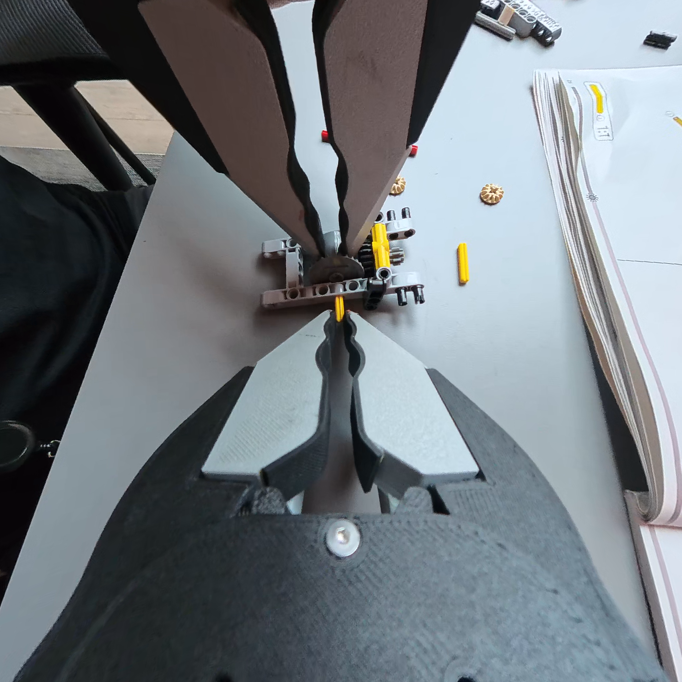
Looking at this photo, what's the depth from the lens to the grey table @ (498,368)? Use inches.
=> 5.7
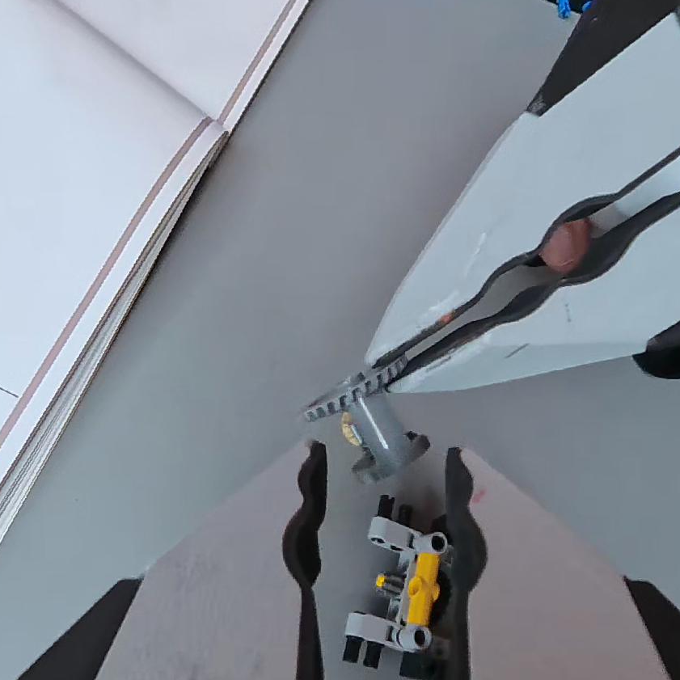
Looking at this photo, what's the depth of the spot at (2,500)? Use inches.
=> 7.2
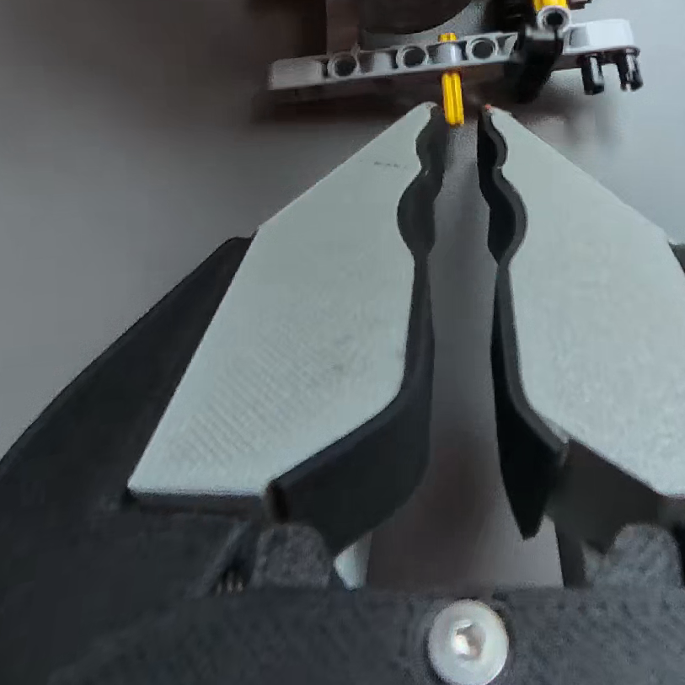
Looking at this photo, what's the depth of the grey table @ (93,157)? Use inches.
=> 6.7
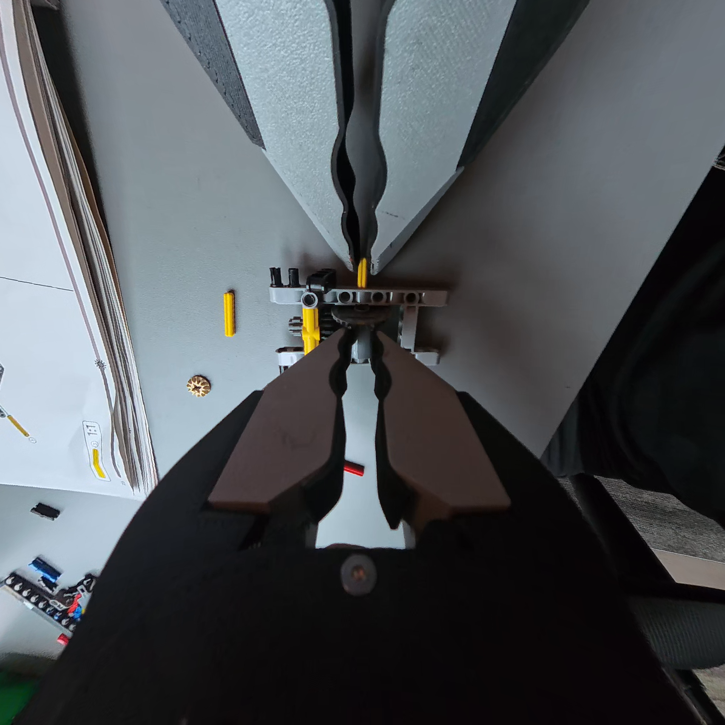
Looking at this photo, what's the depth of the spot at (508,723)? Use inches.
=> 1.4
